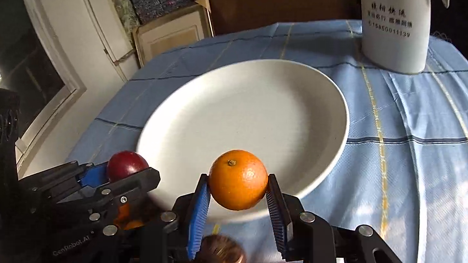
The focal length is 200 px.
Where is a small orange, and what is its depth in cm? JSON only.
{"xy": [238, 177], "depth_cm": 10.4}
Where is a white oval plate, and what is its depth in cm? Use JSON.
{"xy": [283, 111], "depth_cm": 25.2}
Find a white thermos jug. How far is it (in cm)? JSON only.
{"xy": [389, 16], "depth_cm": 20.3}
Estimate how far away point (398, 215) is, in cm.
12.4
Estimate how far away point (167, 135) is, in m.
0.27
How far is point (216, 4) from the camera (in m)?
1.00
